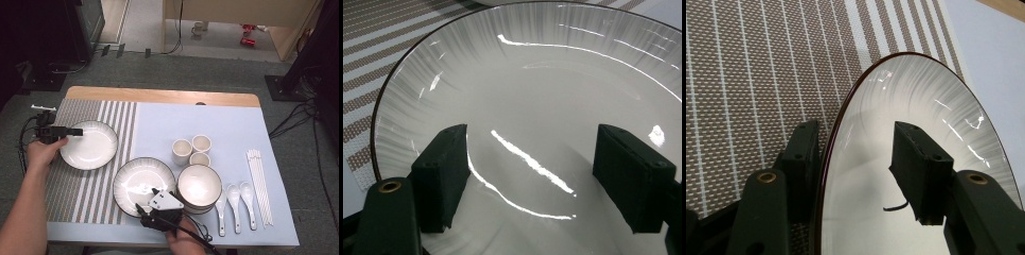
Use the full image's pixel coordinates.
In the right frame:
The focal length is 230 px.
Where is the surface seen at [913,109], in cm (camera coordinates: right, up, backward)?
(4.2, 1.3, -17.5)

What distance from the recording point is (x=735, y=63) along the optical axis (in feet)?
0.357

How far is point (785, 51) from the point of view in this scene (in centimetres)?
12.7

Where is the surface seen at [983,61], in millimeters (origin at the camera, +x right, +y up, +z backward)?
(150, 78, -283)

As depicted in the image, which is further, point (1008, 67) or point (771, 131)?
point (1008, 67)

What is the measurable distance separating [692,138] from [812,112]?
0.194ft

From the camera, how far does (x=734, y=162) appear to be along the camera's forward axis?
0.319ft

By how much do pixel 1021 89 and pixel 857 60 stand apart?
0.924 ft

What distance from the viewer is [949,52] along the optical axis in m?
0.239

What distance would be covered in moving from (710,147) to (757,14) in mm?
78

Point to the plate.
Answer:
(914, 100)

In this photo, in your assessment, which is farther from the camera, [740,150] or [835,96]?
[835,96]

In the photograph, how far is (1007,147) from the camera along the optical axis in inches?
10.12

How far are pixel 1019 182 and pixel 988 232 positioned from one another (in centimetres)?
24.4

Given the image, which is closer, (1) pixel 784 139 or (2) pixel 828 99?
(1) pixel 784 139

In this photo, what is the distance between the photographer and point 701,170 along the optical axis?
0.089m

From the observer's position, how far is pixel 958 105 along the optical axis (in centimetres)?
18.6

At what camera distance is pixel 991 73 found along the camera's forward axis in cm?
28.8
